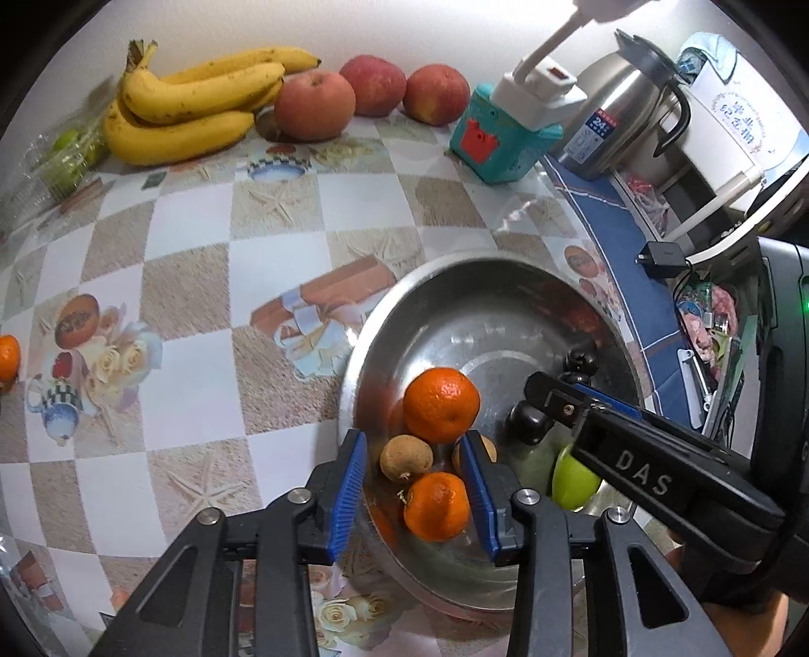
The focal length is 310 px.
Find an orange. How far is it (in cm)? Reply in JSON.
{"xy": [442, 402], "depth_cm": 14.6}
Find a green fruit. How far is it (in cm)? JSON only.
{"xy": [574, 484], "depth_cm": 16.3}
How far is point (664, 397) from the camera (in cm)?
26.7
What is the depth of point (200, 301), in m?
0.154
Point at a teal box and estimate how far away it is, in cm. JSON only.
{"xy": [501, 151], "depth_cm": 23.0}
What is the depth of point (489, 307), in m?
0.210
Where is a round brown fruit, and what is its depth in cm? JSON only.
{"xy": [405, 459], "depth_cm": 14.4}
